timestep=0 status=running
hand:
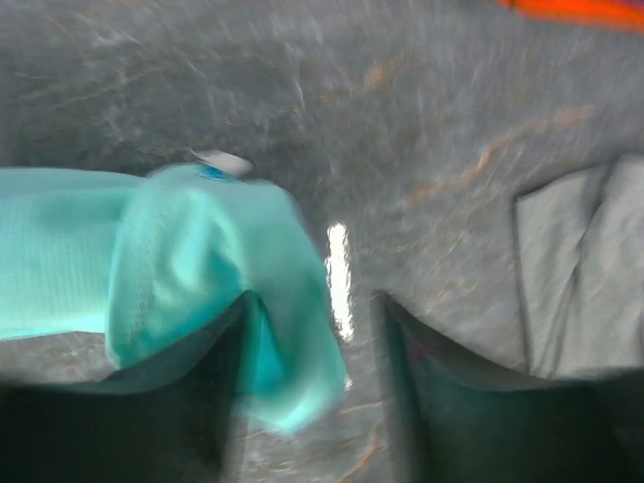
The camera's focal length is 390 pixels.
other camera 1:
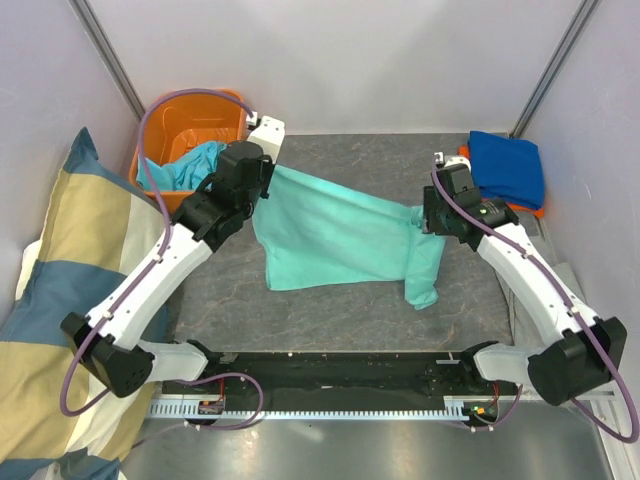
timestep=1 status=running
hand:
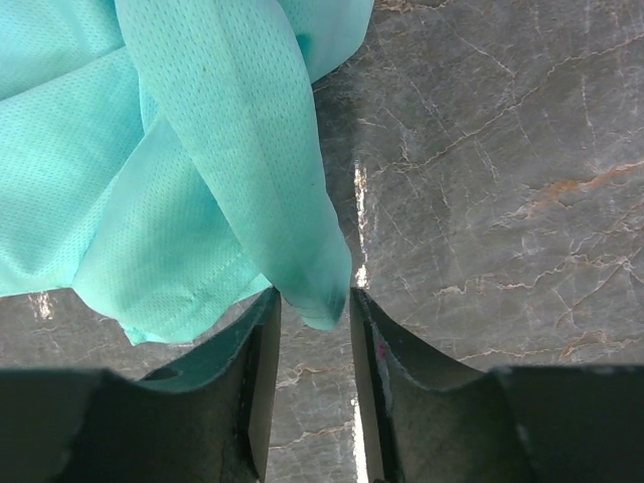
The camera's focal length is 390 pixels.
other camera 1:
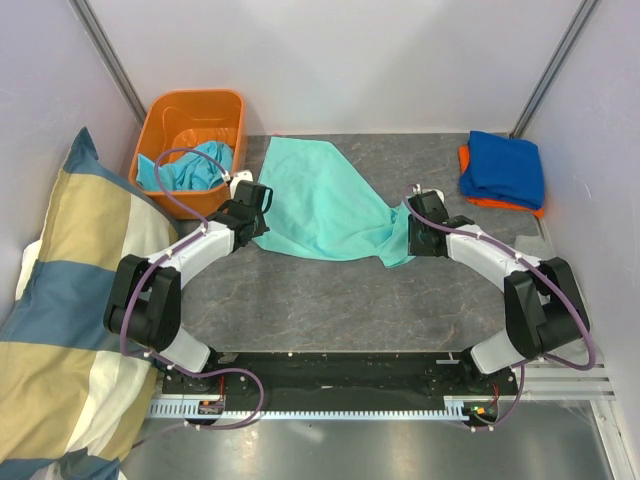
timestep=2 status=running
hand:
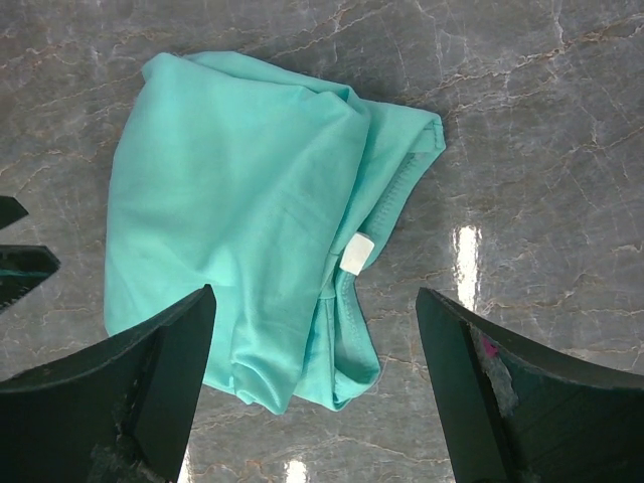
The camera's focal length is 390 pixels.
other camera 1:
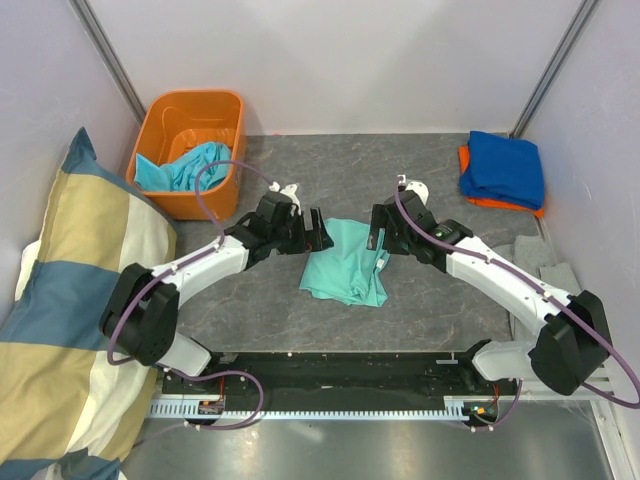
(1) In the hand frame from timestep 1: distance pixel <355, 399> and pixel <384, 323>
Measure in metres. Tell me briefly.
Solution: Pixel <384, 323> lies at a distance from pixel <355, 399> of about 0.122m.
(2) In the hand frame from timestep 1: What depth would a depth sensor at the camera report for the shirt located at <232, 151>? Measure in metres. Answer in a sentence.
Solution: Looking through the camera, the shirt located at <232, 151> is about 0.095m away.
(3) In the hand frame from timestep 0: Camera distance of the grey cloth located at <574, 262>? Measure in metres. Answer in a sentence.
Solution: The distance between the camera and the grey cloth located at <574, 262> comes out to 0.325m.
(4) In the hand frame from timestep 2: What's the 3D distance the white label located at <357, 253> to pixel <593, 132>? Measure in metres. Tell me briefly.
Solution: The white label located at <357, 253> and pixel <593, 132> are 0.161m apart.
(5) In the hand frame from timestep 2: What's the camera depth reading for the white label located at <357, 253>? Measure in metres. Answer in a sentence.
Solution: The distance from the camera to the white label located at <357, 253> is 0.257m.
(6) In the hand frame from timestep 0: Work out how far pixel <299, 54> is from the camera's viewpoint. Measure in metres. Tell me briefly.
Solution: The image puts pixel <299, 54> at a depth of 0.306m.
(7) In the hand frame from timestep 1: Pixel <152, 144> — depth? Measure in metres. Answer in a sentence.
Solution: Relative to the camera, pixel <152, 144> sits at a depth of 0.127m.
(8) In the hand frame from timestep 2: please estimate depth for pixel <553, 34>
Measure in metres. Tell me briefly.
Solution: The camera sees pixel <553, 34> at a depth of 0.235m.
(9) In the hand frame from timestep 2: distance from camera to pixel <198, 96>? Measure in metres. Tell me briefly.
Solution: Pixel <198, 96> lies at roughly 0.248m from the camera.
